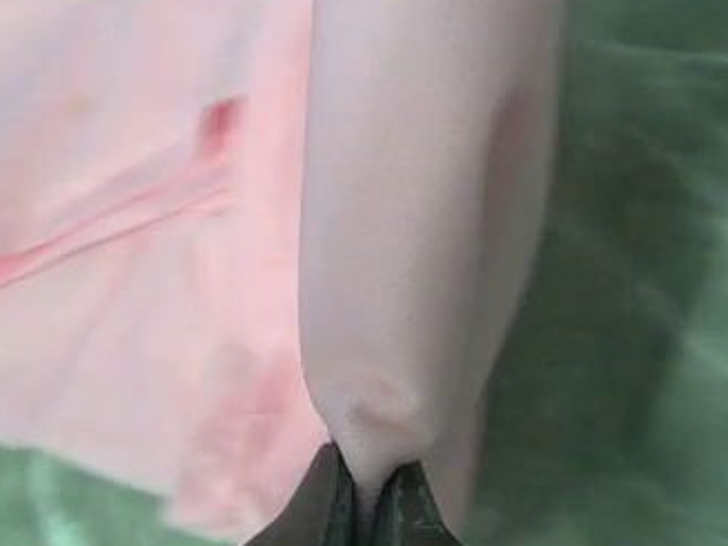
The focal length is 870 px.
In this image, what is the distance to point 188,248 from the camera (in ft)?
0.888

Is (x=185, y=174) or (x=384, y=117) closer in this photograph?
(x=384, y=117)

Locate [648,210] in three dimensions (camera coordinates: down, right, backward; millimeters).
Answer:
(-16, 74, -225)

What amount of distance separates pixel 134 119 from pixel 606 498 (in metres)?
0.183

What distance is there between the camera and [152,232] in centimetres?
27.8

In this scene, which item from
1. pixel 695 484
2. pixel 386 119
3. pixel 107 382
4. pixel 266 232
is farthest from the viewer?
pixel 107 382

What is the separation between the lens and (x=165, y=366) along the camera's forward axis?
0.878ft

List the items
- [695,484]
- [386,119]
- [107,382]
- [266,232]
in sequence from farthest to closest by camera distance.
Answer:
[107,382] > [266,232] > [695,484] > [386,119]

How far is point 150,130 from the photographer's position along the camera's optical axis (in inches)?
11.04

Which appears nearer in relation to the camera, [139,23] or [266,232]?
[266,232]

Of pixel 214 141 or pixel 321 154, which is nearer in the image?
pixel 321 154

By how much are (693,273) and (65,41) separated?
0.710 ft

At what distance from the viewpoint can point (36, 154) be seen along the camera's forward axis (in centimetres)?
29.6

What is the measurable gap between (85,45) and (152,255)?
3.04 inches

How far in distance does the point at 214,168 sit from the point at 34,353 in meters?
0.089

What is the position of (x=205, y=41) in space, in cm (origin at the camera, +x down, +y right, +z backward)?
(-7.0, -4.8, -27.9)

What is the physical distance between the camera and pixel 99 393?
0.909 feet

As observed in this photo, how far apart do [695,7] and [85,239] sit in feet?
0.632

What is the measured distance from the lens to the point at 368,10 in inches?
5.08

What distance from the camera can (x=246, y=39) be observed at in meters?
0.270

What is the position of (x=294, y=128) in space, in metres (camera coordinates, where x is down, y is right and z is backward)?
(-0.041, -0.019, -0.255)

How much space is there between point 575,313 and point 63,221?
166 mm

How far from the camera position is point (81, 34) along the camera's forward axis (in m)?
0.303
